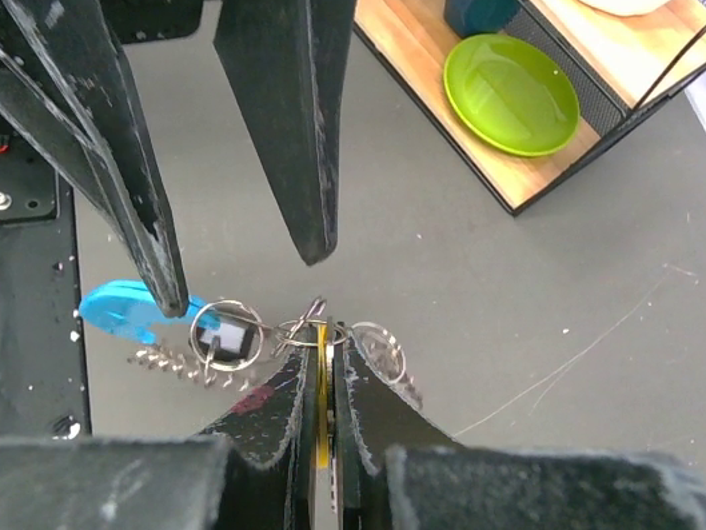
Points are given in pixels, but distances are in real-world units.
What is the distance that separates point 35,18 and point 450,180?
0.45m

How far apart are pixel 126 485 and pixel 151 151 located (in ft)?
0.29

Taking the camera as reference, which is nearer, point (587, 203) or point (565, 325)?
point (565, 325)

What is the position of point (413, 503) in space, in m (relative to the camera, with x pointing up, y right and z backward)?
(-0.015, 0.004, -0.032)

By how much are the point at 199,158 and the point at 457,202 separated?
0.792 ft

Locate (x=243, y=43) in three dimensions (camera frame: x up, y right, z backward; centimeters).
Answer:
(5.8, -2.9, -13.7)

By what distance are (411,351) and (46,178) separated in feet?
1.06

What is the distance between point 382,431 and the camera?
0.08m

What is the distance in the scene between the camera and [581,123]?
0.56 m

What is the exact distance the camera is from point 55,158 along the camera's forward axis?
128 millimetres

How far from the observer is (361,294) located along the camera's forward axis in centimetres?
44.4

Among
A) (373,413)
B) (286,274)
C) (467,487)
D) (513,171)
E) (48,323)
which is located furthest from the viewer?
(513,171)

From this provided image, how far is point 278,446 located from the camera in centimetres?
7.0

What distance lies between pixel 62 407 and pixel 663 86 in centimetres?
48.5

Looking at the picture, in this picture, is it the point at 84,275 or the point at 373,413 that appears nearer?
the point at 373,413

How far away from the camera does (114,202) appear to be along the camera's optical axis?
4.49 inches

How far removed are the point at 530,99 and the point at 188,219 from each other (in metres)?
0.36

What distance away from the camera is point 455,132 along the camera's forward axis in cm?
52.0

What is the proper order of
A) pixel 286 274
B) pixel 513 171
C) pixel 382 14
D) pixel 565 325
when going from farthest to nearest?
pixel 382 14 → pixel 513 171 → pixel 565 325 → pixel 286 274

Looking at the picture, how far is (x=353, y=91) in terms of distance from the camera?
52.4 cm

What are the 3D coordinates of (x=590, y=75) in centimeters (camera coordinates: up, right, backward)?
(13.8, 17.4, -38.3)

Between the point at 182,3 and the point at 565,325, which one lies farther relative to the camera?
the point at 565,325

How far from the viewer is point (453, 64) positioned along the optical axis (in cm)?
52.7
